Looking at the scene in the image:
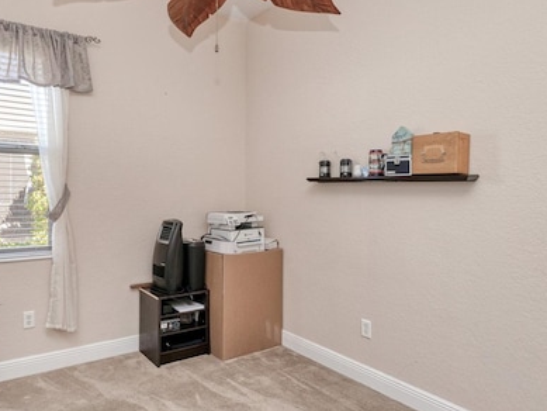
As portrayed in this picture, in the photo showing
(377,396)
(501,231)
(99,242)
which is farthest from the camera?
(99,242)

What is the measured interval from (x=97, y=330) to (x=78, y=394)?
25.9 inches

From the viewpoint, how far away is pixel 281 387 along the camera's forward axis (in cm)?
287

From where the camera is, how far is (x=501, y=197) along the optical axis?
2.29 meters

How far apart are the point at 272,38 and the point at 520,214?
2.50 meters

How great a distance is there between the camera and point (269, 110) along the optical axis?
3.87m

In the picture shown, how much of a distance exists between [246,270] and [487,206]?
1789 mm

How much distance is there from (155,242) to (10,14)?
6.12 feet

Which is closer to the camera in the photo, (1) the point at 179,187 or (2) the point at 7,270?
(2) the point at 7,270

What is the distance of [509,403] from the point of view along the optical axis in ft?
7.27

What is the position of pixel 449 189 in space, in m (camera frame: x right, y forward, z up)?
(0.97, 2.52, 0.08)

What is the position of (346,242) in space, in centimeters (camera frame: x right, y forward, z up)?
(51, 314, -27)

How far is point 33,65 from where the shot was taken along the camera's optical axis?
2959 millimetres

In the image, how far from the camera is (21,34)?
115 inches

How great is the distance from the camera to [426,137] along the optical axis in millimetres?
2495

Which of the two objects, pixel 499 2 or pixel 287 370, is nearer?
pixel 499 2

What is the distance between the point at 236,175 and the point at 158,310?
1.49 m

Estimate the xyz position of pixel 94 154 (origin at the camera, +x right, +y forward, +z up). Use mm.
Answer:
(-1344, 3262, 378)

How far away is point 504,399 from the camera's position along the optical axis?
2.24 meters

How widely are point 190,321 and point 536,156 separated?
8.38ft

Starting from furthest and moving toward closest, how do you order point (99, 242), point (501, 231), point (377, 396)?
point (99, 242)
point (377, 396)
point (501, 231)

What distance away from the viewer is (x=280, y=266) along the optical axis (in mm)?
3675

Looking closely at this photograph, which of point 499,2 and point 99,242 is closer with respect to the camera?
point 499,2
